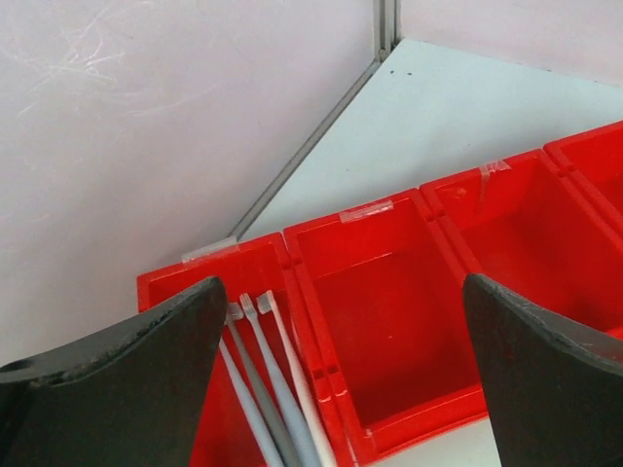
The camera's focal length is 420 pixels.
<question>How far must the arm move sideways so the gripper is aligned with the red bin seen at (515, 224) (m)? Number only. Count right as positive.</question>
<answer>0.17</answer>
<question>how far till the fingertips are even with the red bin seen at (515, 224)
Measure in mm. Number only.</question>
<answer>194</answer>
